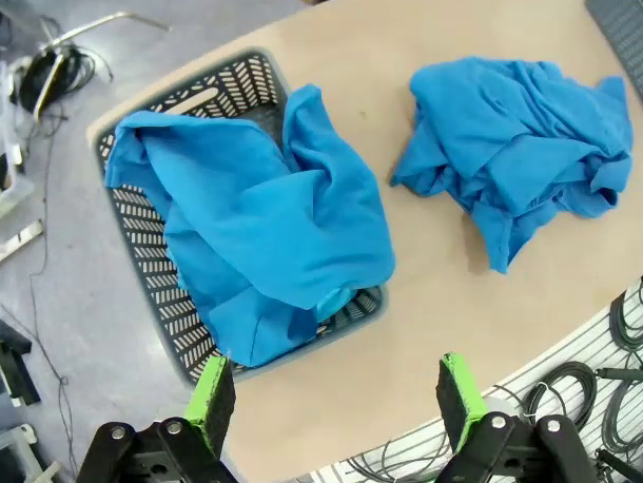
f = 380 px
Checking: how far is the spot at pixel (52,201) from my camera right now (centimeters)? Round it. Use a full sentence. Answer: Along the camera's viewing axis, the spot at pixel (52,201) is 138 centimetres out.
I'd like to know which is nearer the camera: the spot at pixel (57,441) or the spot at pixel (296,203). Use a full sentence. Answer: Of the spot at pixel (57,441) and the spot at pixel (296,203), the camera is closer to the spot at pixel (296,203).
How much is the distance from the spot at pixel (435,6) to the spot at pixel (57,441) (centimeters)? Round it. Use a full sentence. Answer: distance from the spot at pixel (435,6) to the spot at pixel (57,441) is roughly 214 centimetres
Guess how far the spot at pixel (357,68) is from the lens. Measure in centimeters. Round it. Use a full sentence. Answer: From the lens, the spot at pixel (357,68) is about 48 centimetres away.
